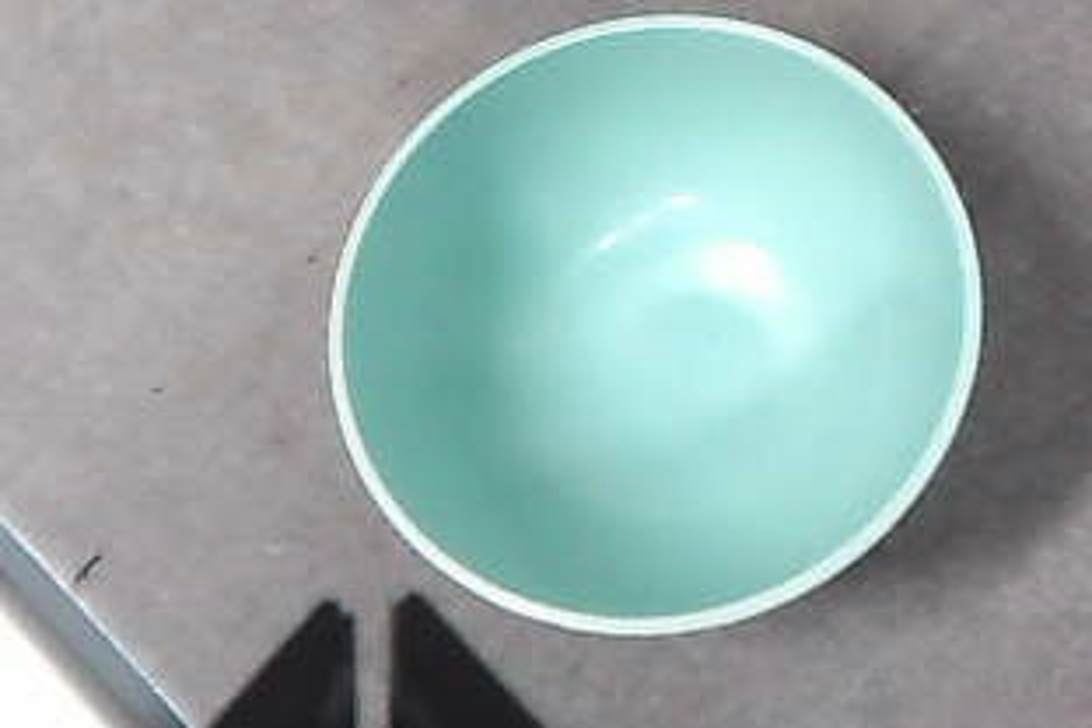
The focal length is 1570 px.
Prompt: Looking at the picture, what's the actual width of the teal bowl at 659,320? (Unit: cm) Tell me briefly.
Response: About 11.8 cm, judging by the image.

